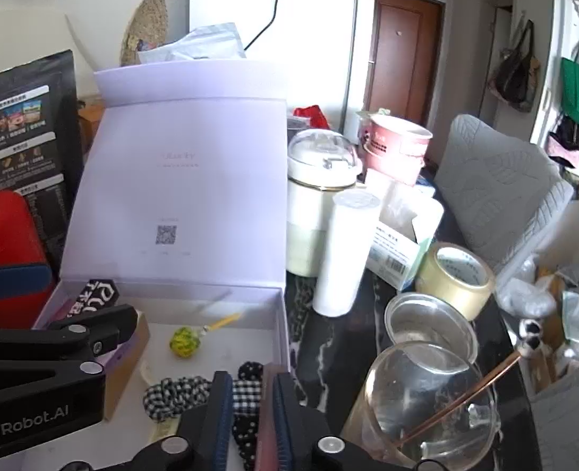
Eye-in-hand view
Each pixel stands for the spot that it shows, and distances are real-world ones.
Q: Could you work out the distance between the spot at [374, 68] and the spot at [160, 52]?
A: 344.2 cm
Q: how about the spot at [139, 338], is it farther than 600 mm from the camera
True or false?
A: False
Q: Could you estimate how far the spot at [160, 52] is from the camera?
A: 47.8 cm
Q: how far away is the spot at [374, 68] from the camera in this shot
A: 329.0 cm
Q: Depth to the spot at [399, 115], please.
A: 350.7 cm
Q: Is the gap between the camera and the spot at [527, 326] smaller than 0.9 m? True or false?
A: False
